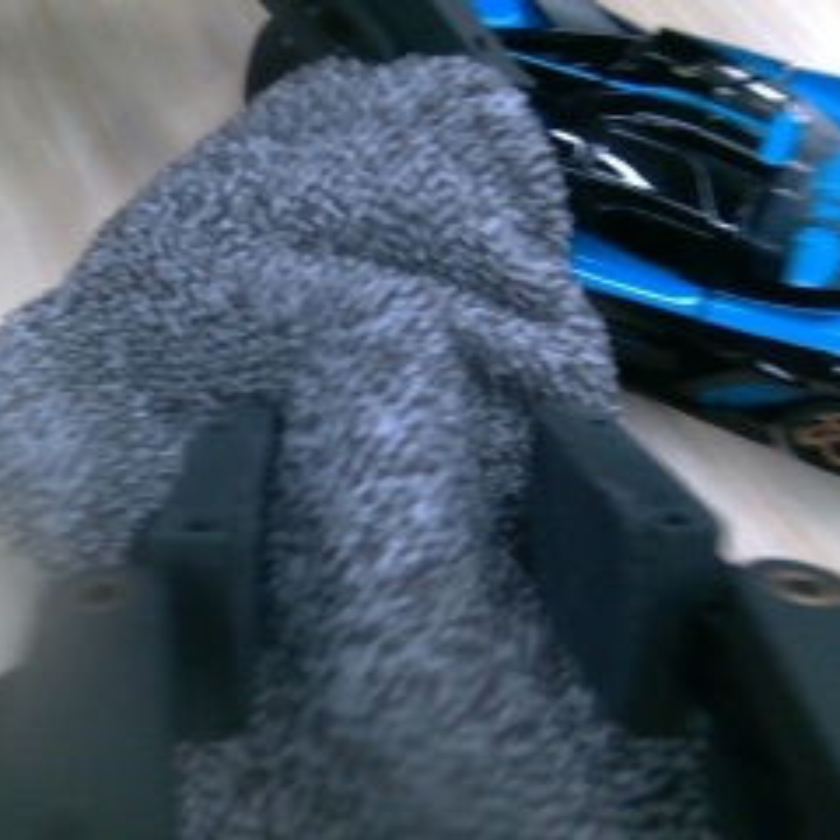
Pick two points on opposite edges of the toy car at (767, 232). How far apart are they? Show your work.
Actual size ≈ 6.6 cm
Opposite edges: (719, 421), (809, 72)
Size in pixels = √((809 - 719)² + (421 - 72)²) = 360 px
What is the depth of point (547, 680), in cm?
7.9
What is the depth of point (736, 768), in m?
0.063
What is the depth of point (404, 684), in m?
0.076
